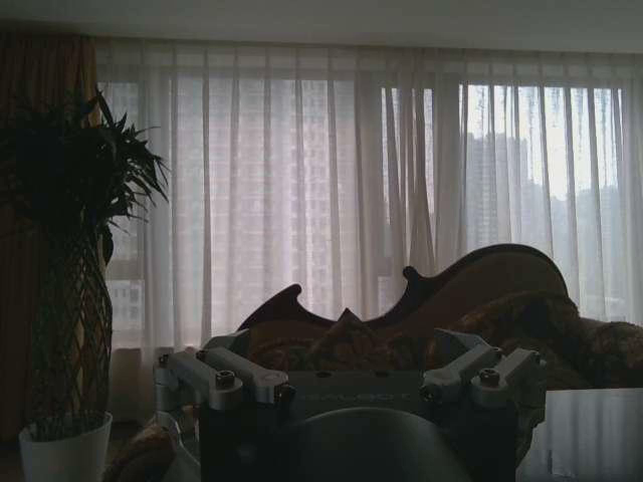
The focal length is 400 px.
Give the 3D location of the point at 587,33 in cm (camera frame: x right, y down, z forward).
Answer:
(150.5, -119.5, 222.1)

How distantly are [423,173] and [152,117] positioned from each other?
1728 millimetres

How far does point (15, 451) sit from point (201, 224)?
1528mm

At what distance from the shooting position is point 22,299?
7.014ft

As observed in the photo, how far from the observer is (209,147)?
2431mm

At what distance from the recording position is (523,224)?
258.4 cm

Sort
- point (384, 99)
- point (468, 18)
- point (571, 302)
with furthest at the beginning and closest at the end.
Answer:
1. point (384, 99)
2. point (468, 18)
3. point (571, 302)

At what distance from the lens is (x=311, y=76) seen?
8.186 feet

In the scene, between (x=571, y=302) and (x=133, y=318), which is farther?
(x=133, y=318)

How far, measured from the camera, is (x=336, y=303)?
96.64 inches

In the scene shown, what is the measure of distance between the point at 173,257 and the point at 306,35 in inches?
60.48

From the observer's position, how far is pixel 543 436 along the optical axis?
477 mm

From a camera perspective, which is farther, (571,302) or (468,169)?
(468,169)

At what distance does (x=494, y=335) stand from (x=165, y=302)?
183.2cm

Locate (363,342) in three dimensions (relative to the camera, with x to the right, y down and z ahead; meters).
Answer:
(0.160, 0.387, 1.542)

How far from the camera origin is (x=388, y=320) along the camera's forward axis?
73.49 inches

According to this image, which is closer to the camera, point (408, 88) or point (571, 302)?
point (571, 302)

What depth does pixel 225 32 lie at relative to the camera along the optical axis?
2244 mm

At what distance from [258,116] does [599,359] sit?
2151 millimetres

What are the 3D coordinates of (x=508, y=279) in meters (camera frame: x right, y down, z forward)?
(0.879, 0.168, 1.848)

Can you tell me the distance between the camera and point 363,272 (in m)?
2.48

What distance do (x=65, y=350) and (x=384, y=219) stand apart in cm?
181.9

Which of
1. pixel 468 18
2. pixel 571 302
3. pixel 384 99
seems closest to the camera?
pixel 571 302
